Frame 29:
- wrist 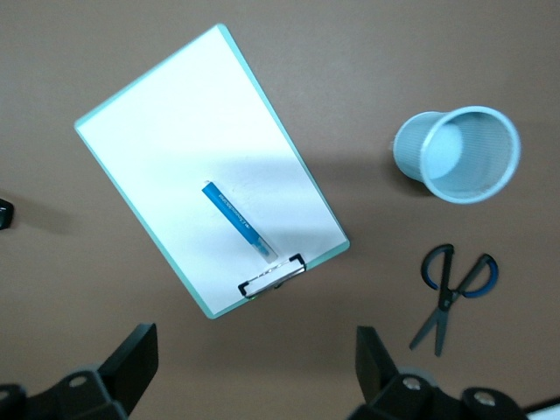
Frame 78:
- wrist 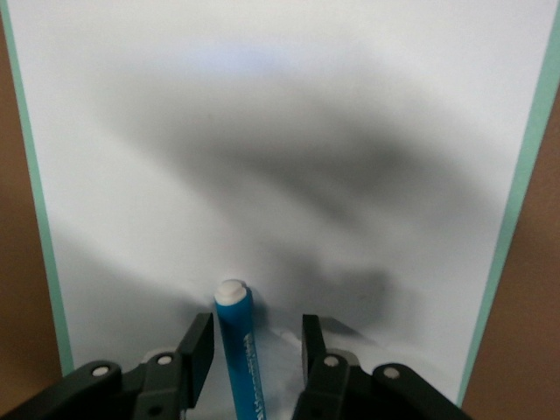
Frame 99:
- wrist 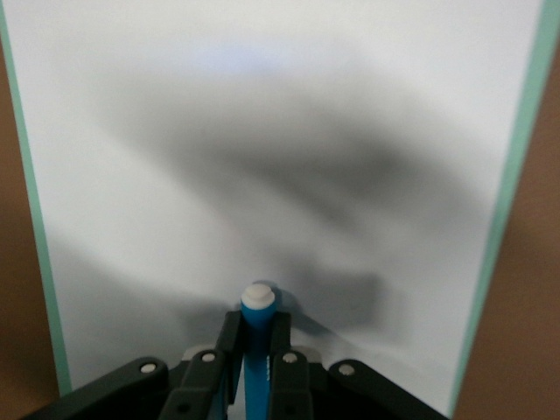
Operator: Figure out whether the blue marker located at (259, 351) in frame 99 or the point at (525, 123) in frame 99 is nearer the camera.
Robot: Pretty sure it's the point at (525, 123) in frame 99.
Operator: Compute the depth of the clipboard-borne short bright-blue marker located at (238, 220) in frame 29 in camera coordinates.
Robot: The depth is 42.5 cm.
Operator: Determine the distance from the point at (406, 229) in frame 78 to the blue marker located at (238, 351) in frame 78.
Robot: It comes to 9.7 cm.
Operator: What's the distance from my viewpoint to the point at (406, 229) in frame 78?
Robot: Roughly 14.7 cm from the viewpoint.
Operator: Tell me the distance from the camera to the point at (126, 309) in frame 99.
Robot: The point at (126, 309) in frame 99 sits about 18.1 cm away.
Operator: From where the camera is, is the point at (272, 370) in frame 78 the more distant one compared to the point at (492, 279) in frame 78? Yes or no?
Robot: yes
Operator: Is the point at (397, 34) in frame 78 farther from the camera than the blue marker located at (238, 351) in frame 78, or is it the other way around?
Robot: The blue marker located at (238, 351) in frame 78, by depth.
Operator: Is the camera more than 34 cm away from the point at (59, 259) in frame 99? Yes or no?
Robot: no
